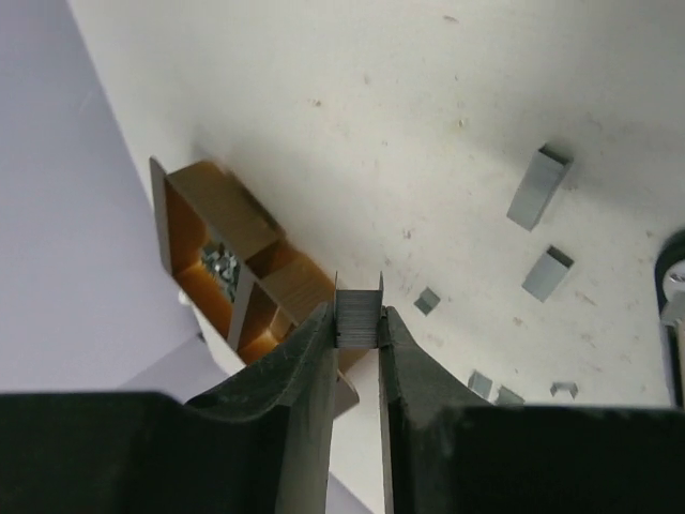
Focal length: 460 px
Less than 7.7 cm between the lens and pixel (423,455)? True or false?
true
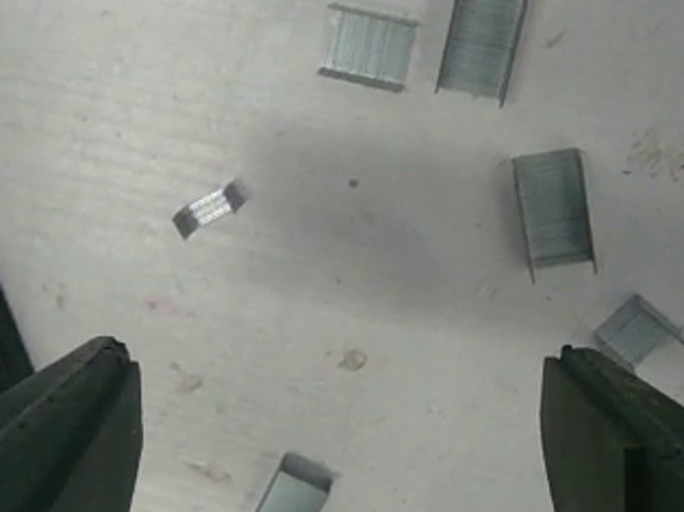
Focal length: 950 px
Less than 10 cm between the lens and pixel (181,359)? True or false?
false
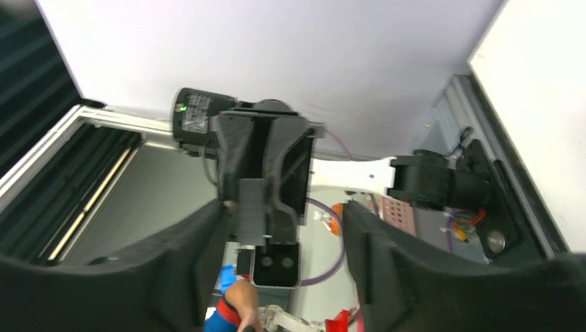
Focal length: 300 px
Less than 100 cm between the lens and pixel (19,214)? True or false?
false
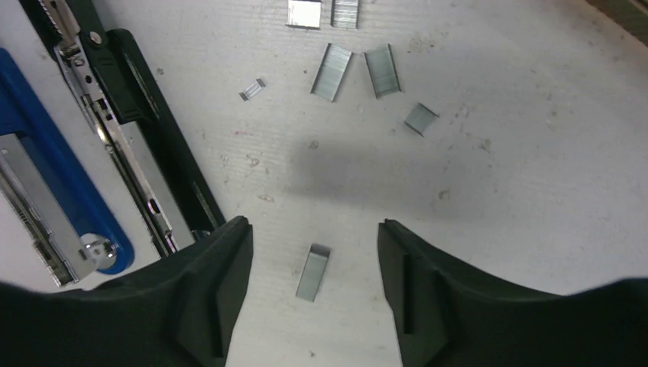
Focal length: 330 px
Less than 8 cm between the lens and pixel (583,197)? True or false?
false
